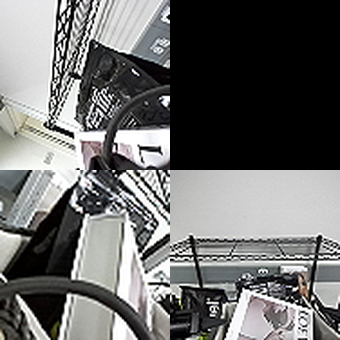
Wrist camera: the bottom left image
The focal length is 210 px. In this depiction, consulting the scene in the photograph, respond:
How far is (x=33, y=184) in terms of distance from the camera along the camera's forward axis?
0.581m

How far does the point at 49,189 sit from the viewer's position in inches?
22.70

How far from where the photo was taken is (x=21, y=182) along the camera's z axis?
0.614 meters

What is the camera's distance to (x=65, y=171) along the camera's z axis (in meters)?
0.757

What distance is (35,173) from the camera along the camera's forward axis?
58.5cm

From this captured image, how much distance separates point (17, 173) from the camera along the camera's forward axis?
0.592m

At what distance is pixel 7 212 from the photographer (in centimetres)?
63.2

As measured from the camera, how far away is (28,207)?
1.885 feet
